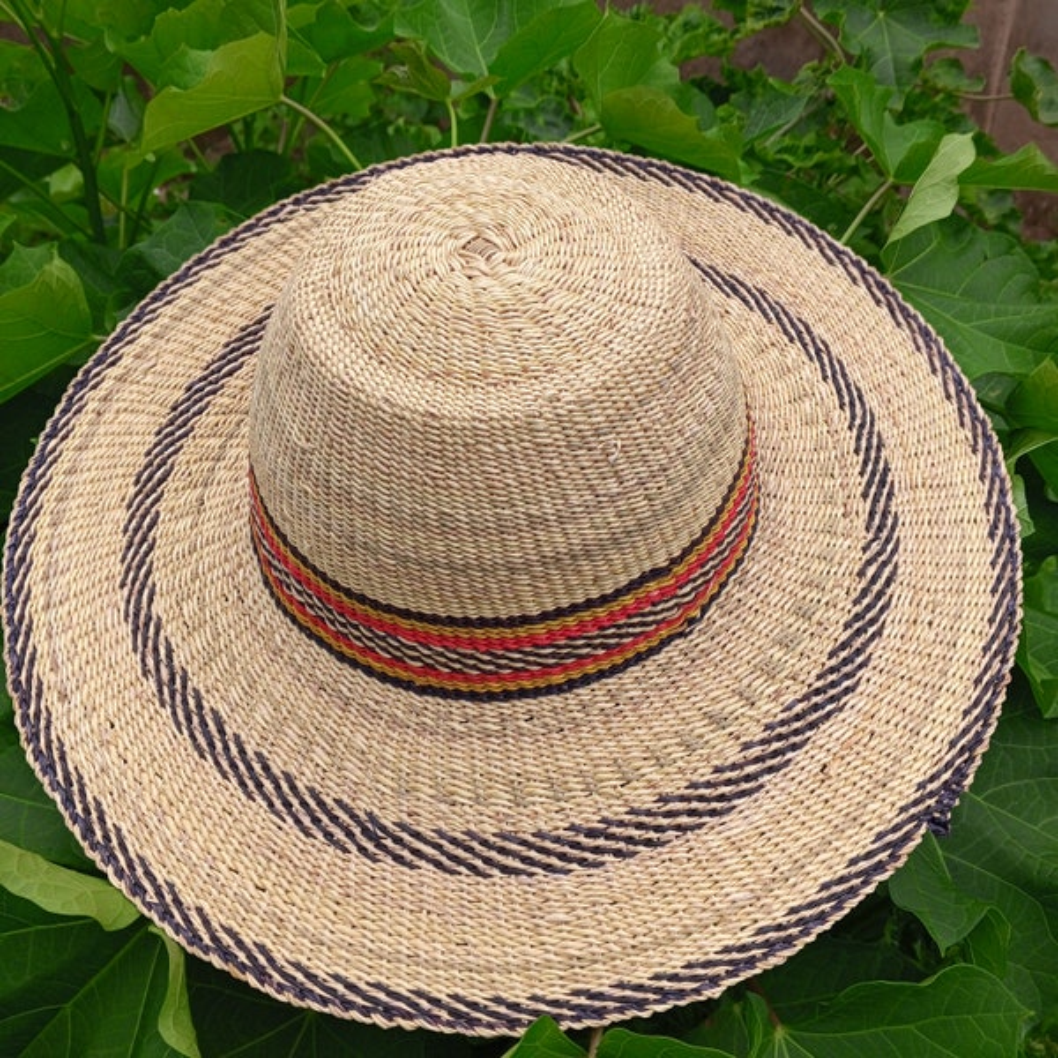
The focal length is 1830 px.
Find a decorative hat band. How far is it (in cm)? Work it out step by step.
Position in the image: (512, 637)
Edges: (311, 633), (716, 595)
Apparent size = √((716 − 311)² + (633 − 595)²) = 407 px
Real size ≈ 15.8 cm
Distance from the camera = focal length × real size ÷ apparent size = 1830 × 15.8 ÷ 407 = 71.0 cm
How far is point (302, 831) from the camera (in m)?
0.715
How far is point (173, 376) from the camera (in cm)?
82.1
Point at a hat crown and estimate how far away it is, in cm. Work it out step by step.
Position in the image: (494, 394)
Edges: (251, 422), (734, 365)
Apparent size = √((734 − 251)² + (422 − 365)²) = 486 px
Real size ≈ 18.1 cm
Distance from the camera = focal length × real size ÷ apparent size = 1830 × 18.1 ÷ 486 = 68.2 cm
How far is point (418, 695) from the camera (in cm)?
72.1
